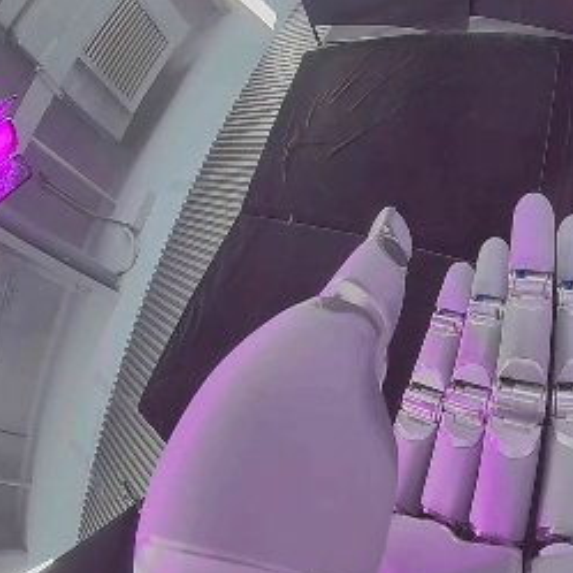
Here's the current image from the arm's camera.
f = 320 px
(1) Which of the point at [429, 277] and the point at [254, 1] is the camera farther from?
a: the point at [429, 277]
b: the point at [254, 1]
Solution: b
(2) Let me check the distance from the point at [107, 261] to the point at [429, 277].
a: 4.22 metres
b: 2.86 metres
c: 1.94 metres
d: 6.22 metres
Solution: c
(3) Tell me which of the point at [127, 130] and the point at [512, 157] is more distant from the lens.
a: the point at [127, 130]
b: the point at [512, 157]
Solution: a
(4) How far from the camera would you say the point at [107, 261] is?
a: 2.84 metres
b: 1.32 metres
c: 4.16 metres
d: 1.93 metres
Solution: d
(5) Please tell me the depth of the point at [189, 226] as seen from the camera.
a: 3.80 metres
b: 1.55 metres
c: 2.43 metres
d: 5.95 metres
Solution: b
